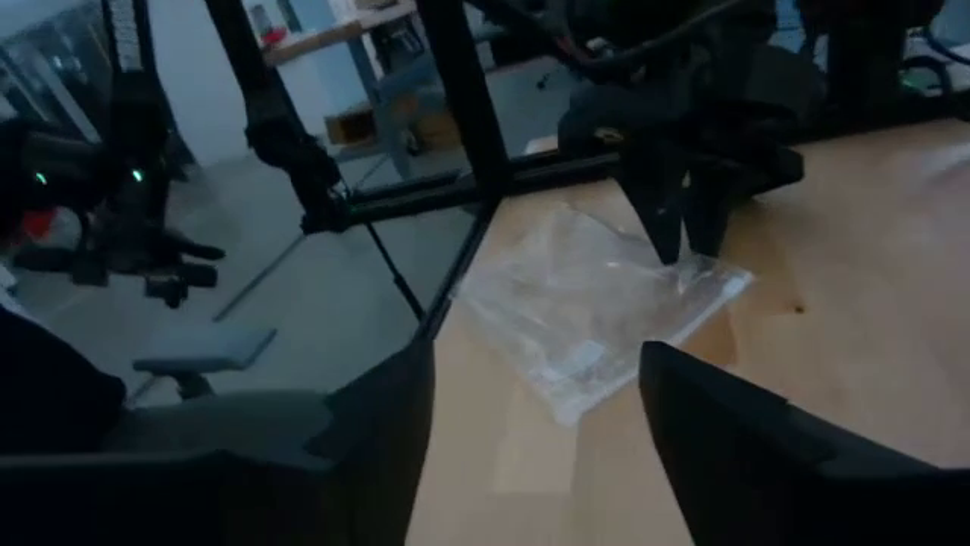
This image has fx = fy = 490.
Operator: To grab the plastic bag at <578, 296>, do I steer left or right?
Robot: Right for the plastic bag at <578, 296>.
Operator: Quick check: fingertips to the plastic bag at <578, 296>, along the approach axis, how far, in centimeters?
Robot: 24.1 cm in the pointing direction.
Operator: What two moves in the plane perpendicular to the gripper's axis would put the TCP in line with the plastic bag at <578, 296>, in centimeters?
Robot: The gripper should go 5.5 cm right and 8.7 cm down.
